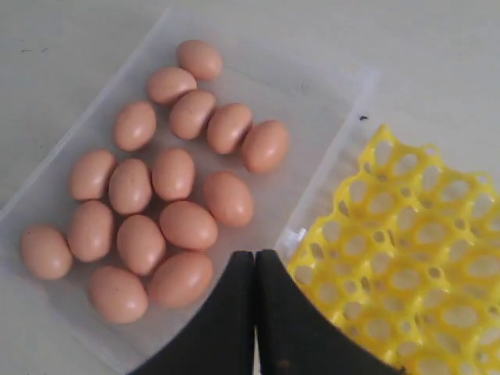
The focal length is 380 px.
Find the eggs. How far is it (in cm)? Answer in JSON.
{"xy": [228, 199], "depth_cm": 34.8}
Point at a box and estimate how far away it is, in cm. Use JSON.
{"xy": [328, 167], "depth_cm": 40.4}
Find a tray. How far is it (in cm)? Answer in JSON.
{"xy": [422, 258], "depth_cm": 32.7}
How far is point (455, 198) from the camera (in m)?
0.36
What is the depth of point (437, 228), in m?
0.34
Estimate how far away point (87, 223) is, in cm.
35.5
